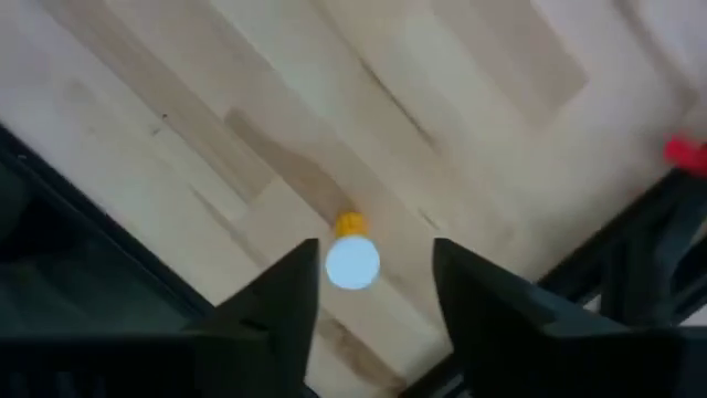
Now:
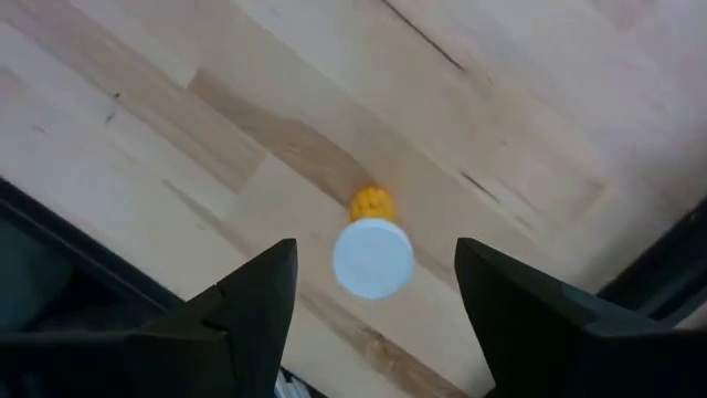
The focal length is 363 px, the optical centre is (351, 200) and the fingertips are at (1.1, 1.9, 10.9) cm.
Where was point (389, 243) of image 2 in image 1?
[366, 253]
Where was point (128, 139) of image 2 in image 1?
[167, 150]
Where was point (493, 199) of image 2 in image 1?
[439, 231]
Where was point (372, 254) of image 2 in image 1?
[353, 259]
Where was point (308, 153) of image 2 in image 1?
[307, 180]
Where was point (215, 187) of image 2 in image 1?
[231, 197]
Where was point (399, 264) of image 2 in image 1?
[370, 268]
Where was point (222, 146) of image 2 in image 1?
[242, 166]
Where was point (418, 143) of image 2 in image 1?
[390, 184]
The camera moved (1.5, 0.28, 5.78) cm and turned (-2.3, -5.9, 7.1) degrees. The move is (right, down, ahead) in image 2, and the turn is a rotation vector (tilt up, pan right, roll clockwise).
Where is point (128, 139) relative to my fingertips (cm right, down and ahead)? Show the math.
Same point in image 1: (167, 150)
Lens distortion: small
With the camera's turn undone = (167, 150) rotated by (2.3, 5.9, -7.1) degrees = (206, 158)
Parallax in x = 206 - 128 = 78 px
Pixels from centre = 206 - 351 = -145 px
Depth = (focal length × move right - pixels from centre × move ahead) / parallax = (363 × 1.5 - (-145) × 5.78) / 78 = (544.5 - (-838.1)) / 78 = 1382.6 / 78 = 17.7 cm
Right of the camera = (x - centre x) × depth / focal length = (128 - 351) × 17.7 / 363 = -10.9 cm
Down from the camera = (y - centre y) × depth / focal length = (139 - 200) × 17.7 / 363 = -3.0 cm
From the fingertips = (right, down, depth) - fingertips = (-10.9, -3.0, 17.7) - (1.1, 1.9, 10.9) = (-12.0, -4.9, 6.8) cm
Would closing now pinch that exact spot? no
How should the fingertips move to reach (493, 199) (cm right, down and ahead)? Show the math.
Same point in image 1: (439, 231)
Lens distortion: small, but the shift is too small to rely on once the turn is undone
Estimated depth ≈ 17.2 cm
Right of the camera = (x - centre x) × depth / focal length = (493 - 351) × 17.2 / 363 = 6.7 cm
Down from the camera = (y - centre y) × depth / focal length = (199 - 200) × 17.2 / 363 = 0.0 cm
From the fingertips = (right, down, depth) - fingertips = (6.7, 0.0, 17.2) - (1.1, 1.9, 10.9) = (5.6, -1.9, 6.3) cm
Would closing now pinch that exact spot? no
